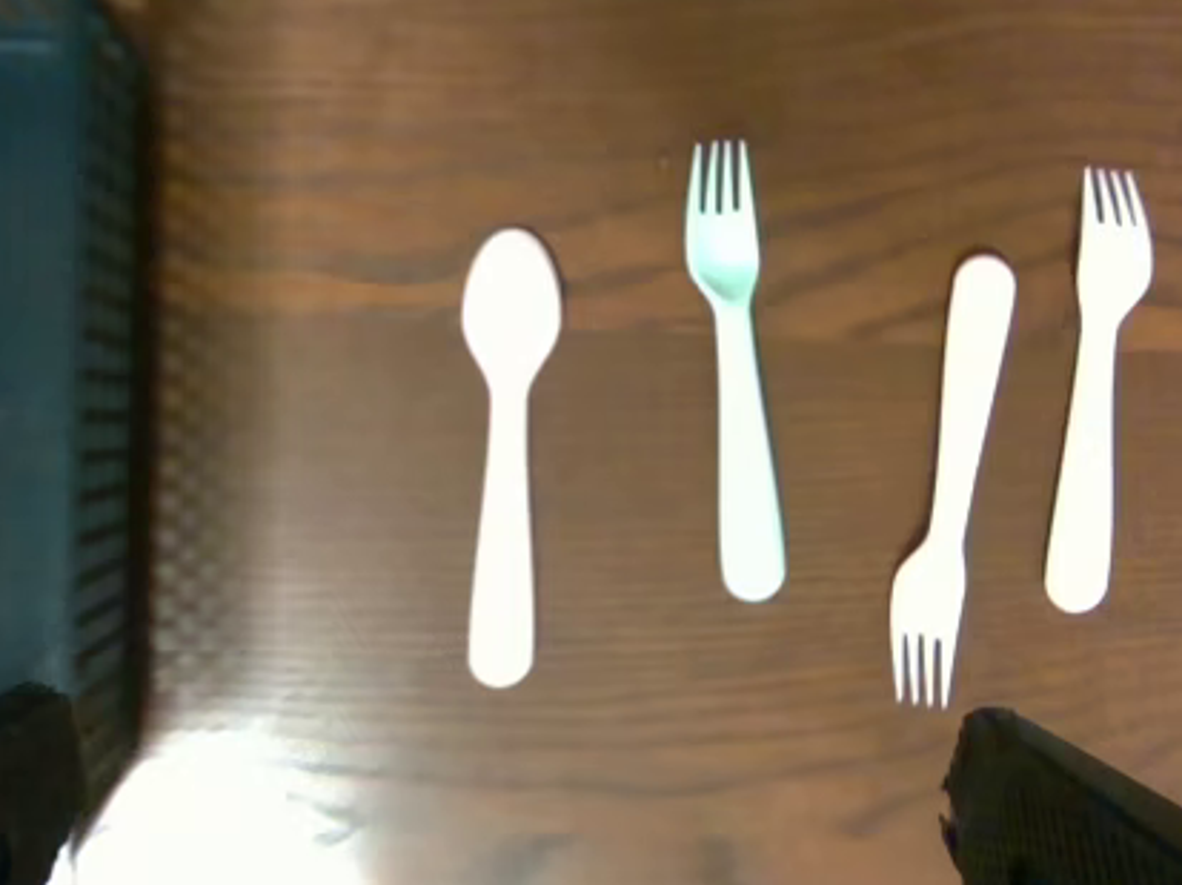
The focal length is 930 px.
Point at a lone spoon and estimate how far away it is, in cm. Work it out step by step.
Position in the image: (505, 462)
Endpoints: (512, 230), (512, 685)
Size in the image = 685 - 230 = 455 px
Real size ≈ 16.1 cm
Depth = focal length · real size / size in the image = 930 · 16.1 / 455 = 32.9 cm
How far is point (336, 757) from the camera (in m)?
0.327
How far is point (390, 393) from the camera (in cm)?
32.7
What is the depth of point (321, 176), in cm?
32.7
